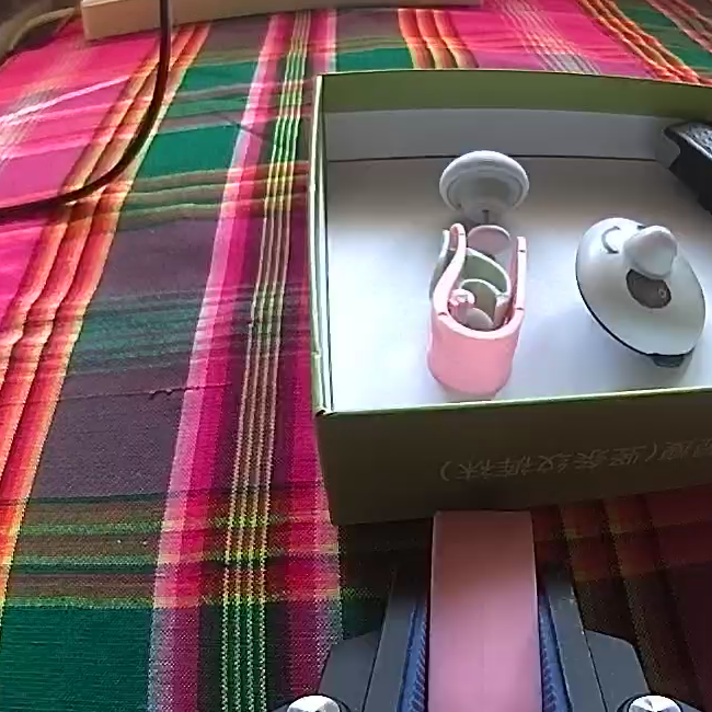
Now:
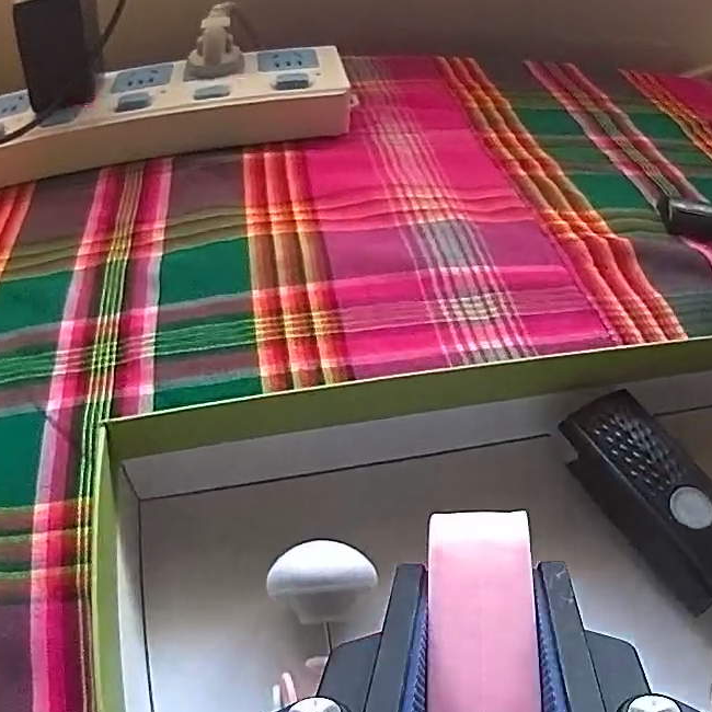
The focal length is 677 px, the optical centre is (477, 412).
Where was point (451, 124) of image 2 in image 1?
[568, 9]
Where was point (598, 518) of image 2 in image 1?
[696, 208]
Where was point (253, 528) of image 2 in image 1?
[421, 180]
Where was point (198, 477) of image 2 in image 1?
[381, 142]
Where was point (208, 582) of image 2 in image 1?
[383, 204]
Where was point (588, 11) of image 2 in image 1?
out of view
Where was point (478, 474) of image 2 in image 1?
[600, 172]
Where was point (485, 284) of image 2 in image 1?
hidden
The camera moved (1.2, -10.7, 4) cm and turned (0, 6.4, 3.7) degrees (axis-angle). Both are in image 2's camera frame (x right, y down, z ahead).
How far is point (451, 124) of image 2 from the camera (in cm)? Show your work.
In image 1: (568, 9)
Lens distortion: too large to triangulate
Depth by eye: about 34.5 cm
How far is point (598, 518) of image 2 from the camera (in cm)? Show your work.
In image 1: (696, 208)
Lens distortion: too large to triangulate
Depth by eye: about 19.1 cm
